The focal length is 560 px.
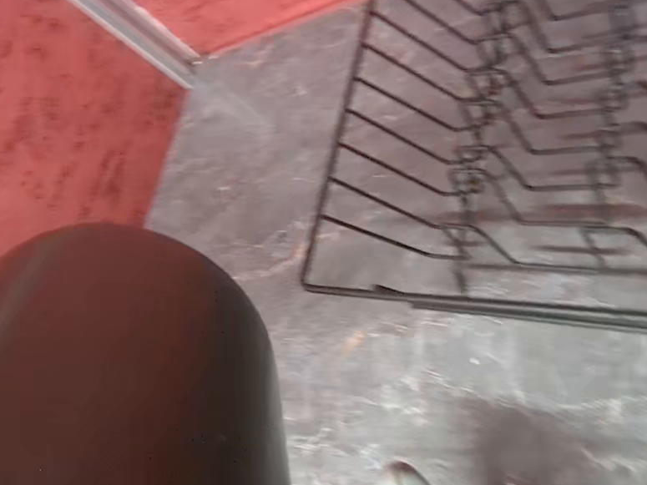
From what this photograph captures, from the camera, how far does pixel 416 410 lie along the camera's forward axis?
417 mm

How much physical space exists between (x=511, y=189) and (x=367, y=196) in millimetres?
129

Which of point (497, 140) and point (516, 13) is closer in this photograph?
point (497, 140)

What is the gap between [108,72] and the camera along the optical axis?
790mm

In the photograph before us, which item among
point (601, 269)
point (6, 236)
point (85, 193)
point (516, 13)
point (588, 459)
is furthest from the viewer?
point (85, 193)

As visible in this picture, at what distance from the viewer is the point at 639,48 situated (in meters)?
0.408

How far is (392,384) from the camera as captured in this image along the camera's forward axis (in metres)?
0.435

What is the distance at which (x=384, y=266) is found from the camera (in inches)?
18.96

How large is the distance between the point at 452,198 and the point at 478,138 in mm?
48

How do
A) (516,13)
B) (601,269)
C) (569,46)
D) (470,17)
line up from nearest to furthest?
1. (601,269)
2. (569,46)
3. (516,13)
4. (470,17)

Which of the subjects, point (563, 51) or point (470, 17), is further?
point (470, 17)

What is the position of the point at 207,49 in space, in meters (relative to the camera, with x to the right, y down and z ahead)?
(-0.180, -0.273, 0.852)

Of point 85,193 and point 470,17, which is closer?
point 470,17

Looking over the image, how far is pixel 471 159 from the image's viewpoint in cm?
45.9

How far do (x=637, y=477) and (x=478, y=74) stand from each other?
307 mm

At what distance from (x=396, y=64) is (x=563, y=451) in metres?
0.347

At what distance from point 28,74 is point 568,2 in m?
0.622

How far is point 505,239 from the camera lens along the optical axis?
42.0 centimetres

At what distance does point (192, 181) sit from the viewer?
723 millimetres

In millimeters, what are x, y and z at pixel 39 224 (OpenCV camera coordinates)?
(-377, -21, 714)

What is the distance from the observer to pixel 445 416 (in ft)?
1.316

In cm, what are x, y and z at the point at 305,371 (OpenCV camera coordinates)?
(-1.9, 10.8, 49.5)

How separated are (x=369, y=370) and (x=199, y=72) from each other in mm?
534
